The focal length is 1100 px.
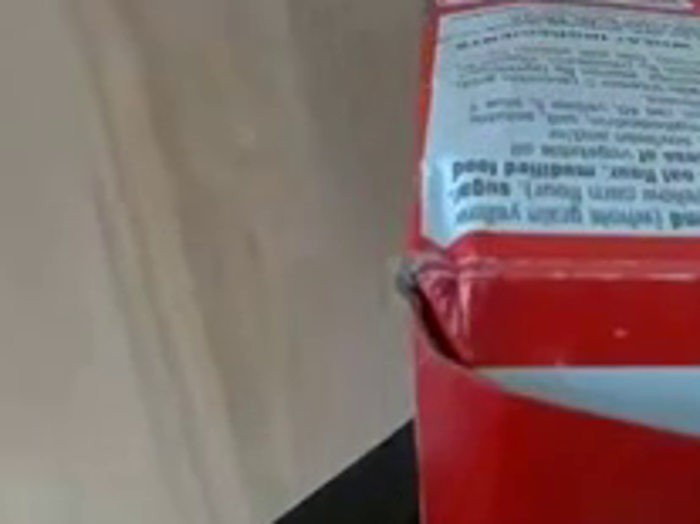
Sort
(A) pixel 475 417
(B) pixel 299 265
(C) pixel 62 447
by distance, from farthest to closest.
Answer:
(C) pixel 62 447, (B) pixel 299 265, (A) pixel 475 417

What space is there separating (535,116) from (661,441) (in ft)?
0.093

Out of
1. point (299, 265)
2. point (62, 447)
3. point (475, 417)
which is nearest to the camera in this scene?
point (475, 417)

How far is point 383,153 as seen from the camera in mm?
208

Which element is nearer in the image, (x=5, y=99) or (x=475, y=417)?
(x=475, y=417)

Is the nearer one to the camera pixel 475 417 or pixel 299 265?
pixel 475 417

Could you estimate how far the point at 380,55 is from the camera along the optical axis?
0.664 ft

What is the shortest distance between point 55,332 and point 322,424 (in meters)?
0.056

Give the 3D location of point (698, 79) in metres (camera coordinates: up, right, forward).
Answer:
(0.015, 0.029, 0.087)

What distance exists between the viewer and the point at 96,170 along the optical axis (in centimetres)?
22.0

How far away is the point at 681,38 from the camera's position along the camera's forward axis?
0.099 metres

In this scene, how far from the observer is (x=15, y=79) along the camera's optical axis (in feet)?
0.716

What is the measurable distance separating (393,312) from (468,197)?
0.491 feet

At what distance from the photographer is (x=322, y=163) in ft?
0.690

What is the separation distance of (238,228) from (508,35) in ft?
0.407

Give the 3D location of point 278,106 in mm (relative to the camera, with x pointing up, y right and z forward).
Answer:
(29, -12, 209)

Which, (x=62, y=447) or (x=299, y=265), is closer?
(x=299, y=265)

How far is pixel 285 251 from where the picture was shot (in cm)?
21.7

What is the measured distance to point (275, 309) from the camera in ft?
0.725

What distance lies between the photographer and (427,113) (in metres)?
0.083

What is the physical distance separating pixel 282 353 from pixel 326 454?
0.92 inches

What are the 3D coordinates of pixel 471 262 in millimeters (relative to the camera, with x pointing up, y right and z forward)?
(0, 7, 61)

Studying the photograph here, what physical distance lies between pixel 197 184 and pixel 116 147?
0.017 m
